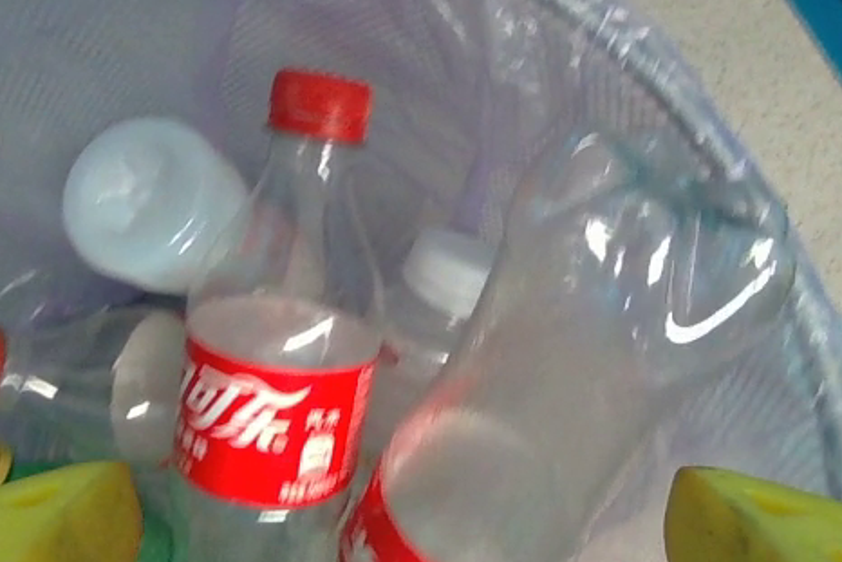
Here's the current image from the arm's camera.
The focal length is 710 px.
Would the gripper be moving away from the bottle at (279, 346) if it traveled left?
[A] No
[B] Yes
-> [A]
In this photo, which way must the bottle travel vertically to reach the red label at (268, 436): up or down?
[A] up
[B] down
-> [B]
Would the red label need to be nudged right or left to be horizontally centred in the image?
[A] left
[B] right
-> [B]
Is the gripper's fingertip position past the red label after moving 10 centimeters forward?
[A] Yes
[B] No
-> [A]
